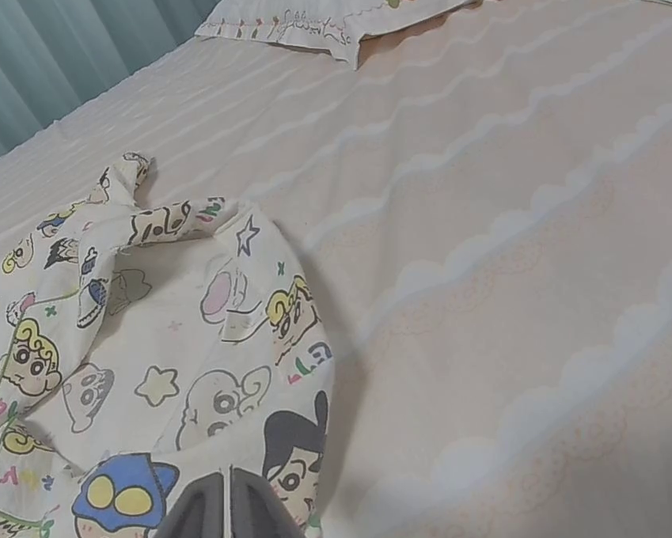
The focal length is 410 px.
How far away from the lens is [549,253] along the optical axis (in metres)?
0.186

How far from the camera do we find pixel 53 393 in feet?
0.649

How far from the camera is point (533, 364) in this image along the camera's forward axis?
0.153 meters

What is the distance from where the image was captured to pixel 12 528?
0.130 m

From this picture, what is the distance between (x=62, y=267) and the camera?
276 mm

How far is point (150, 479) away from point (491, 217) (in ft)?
0.630

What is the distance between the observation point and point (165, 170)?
0.379m

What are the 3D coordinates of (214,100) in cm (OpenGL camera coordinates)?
(-15.2, 22.6, -50.2)

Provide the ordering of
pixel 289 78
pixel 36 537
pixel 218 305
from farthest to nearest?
pixel 289 78, pixel 218 305, pixel 36 537

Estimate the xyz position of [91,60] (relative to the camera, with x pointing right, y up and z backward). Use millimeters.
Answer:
(-828, 759, -1175)

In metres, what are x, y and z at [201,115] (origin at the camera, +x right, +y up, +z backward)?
(-0.161, 0.194, -0.473)

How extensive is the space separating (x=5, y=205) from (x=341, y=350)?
0.660 meters

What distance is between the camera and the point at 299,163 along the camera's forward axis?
305mm

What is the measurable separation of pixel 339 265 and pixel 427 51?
0.980 ft

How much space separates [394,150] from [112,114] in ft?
2.224

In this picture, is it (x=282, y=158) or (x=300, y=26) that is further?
(x=300, y=26)

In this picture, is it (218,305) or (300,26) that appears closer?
(218,305)

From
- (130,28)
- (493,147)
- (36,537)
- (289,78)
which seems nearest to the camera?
(36,537)

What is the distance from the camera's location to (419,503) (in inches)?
5.03

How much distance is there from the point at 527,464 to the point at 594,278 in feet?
0.280

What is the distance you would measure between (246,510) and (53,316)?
211 millimetres

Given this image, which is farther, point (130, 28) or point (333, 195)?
point (130, 28)

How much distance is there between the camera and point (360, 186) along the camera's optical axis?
0.261 m
